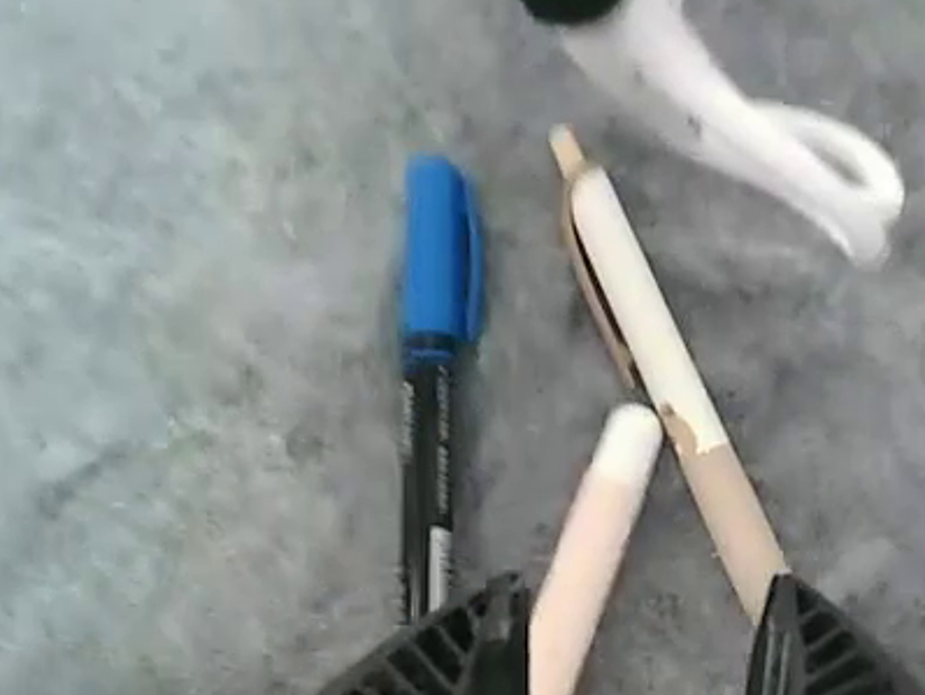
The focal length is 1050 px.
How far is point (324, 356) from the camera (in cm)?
22.9
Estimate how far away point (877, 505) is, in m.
0.206
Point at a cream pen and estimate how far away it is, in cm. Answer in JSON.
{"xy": [610, 496], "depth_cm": 20.8}
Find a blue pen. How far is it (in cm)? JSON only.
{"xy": [440, 275], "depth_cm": 22.1}
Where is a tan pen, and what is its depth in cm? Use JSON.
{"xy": [614, 275], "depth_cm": 21.5}
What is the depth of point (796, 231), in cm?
22.2
